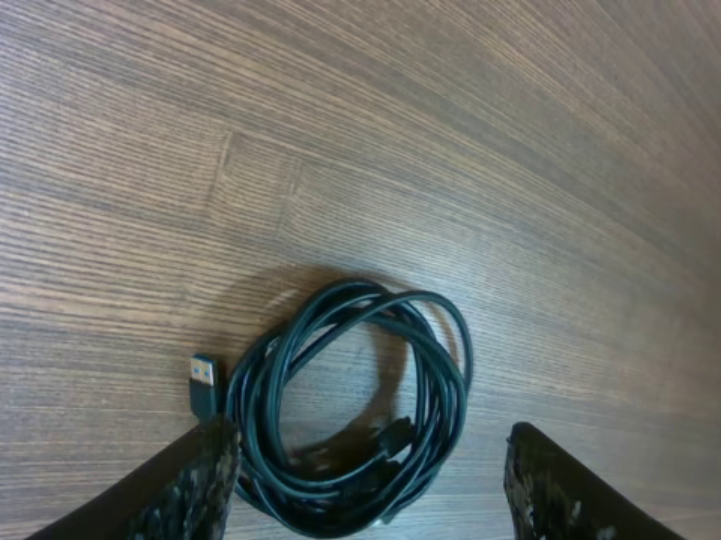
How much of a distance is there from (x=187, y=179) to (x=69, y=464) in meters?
0.133

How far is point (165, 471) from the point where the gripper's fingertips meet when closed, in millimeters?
40

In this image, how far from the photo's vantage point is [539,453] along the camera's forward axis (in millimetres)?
78

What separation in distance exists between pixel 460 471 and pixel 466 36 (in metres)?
0.287

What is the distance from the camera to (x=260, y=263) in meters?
0.242

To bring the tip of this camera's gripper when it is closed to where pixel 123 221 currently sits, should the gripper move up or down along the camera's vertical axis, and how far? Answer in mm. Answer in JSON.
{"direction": "up", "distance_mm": 55}

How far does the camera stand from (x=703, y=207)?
18.42 inches

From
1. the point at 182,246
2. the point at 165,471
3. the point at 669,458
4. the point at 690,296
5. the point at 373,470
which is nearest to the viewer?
the point at 165,471

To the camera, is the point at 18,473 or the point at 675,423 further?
the point at 675,423

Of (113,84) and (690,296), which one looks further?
(690,296)

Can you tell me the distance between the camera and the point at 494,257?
0.326 m

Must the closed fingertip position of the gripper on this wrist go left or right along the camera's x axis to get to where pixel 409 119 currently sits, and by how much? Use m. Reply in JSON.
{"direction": "right", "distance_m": 0.025}

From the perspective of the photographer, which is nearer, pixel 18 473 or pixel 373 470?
pixel 18 473

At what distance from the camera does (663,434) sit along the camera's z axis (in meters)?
0.495

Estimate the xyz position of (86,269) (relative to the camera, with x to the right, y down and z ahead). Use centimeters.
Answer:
(-11.3, 0.0, 20.4)

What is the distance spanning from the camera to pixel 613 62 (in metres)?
0.361

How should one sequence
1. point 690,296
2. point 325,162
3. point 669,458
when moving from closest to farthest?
point 325,162 → point 690,296 → point 669,458

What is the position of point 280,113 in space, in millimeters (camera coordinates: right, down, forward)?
(-38, -75, 236)

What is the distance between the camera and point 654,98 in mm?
396

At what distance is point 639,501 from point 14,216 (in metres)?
0.581

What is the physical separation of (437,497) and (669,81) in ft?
1.274

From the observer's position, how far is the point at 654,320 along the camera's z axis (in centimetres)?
44.9

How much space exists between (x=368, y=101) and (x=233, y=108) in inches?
2.88

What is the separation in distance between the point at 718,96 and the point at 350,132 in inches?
16.17

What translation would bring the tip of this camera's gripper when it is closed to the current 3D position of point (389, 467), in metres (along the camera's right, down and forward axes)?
(0.014, 0.080, 0.185)

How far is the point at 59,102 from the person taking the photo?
0.191 m

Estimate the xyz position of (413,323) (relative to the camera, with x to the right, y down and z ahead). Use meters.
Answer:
(0.030, 0.030, 0.274)
